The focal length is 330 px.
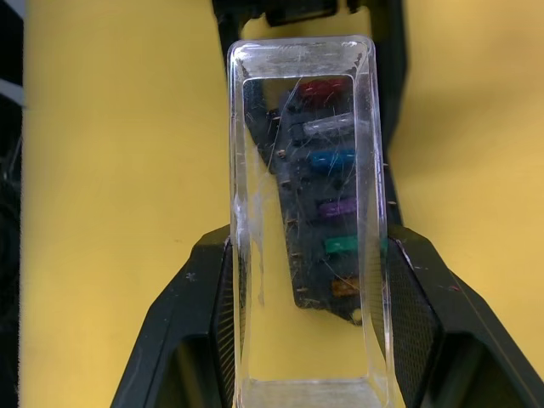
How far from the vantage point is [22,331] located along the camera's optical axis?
0.180 meters

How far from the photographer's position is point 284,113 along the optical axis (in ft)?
0.342

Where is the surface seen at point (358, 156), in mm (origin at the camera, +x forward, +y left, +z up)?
(100, -26, 13)

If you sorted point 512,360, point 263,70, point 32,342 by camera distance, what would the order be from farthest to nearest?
point 32,342 → point 263,70 → point 512,360

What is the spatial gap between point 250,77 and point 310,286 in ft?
0.223

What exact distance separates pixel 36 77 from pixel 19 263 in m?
0.116

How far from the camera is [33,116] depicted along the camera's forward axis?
204 millimetres

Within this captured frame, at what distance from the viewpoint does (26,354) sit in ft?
0.583

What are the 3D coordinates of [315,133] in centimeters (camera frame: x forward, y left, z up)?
(10.3, -1.4, 2.1)

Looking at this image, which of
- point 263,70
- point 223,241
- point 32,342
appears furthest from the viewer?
point 32,342

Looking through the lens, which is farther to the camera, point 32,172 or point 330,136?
point 32,172

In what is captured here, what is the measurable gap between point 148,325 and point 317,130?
7.1 centimetres

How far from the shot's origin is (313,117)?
10.3cm

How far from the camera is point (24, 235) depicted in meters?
0.190

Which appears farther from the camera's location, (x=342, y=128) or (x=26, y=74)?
(x=26, y=74)

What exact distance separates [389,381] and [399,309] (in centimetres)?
2.1

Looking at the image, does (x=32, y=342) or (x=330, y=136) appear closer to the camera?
(x=330, y=136)

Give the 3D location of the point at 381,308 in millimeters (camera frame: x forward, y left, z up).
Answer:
(86, -29, -28)

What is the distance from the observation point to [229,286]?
0.239 ft

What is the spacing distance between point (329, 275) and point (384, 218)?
0.085 ft

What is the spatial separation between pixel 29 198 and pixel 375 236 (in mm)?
200

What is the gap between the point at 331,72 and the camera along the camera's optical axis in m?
0.102

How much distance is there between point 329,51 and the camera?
0.098 metres
